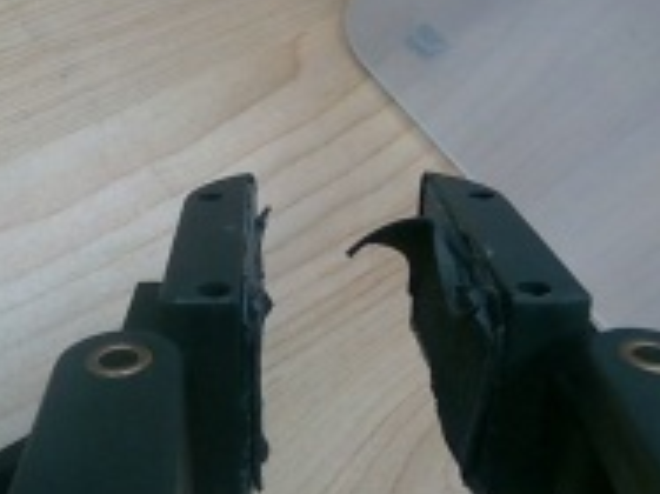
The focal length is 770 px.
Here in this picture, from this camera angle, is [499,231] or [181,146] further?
[181,146]

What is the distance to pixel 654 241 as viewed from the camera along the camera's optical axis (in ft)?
0.63

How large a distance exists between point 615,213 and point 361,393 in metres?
0.08

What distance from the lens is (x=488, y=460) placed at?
8.5 cm

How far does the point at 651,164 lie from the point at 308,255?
0.280 ft

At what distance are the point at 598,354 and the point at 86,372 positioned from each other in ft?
0.16

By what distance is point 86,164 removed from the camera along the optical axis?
0.20 metres

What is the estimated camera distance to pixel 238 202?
0.11 m

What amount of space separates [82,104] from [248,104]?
0.05m

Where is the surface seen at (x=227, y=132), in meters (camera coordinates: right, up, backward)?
(-0.029, 0.032, -0.216)

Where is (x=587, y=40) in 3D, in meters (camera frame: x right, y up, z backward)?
(0.058, 0.047, -0.177)

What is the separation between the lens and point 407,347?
0.20 metres

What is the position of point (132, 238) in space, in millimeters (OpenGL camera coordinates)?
(-50, 2, -193)

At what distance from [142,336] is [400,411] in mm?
120

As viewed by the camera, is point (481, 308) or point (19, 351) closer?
point (481, 308)

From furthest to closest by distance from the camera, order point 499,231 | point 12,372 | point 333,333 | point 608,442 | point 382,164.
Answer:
point 382,164 > point 333,333 > point 12,372 > point 499,231 > point 608,442

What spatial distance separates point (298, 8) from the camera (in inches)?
9.69

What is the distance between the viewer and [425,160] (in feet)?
0.75

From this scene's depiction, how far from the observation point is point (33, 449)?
0.207 feet

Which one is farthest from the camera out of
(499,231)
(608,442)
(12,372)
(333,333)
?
(333,333)

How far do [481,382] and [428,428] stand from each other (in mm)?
109

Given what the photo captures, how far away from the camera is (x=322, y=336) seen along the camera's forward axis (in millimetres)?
193

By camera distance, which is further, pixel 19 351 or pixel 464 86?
pixel 464 86
